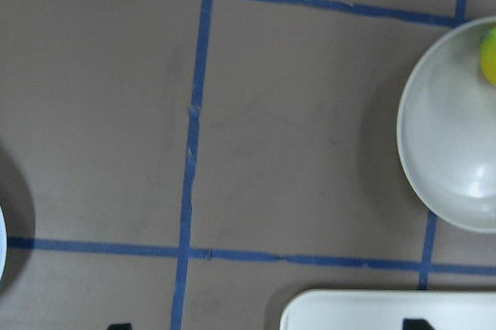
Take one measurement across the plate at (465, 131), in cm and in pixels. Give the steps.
Real span: about 18.5 cm
Edge pixels: (465, 24), (465, 229)
Apparent span = 229 - 24 = 205 px
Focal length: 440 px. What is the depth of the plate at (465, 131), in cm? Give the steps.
Distance = focal length * real span / apparent span = 440 * 18.5 / 205 = 39.7 cm
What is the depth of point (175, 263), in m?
0.406
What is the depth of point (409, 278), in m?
0.434
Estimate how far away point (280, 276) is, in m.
0.419
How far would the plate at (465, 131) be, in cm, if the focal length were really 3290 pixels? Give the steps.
Distance = focal length * real span / apparent span = 3290 * 18.5 / 205 = 296.9 cm
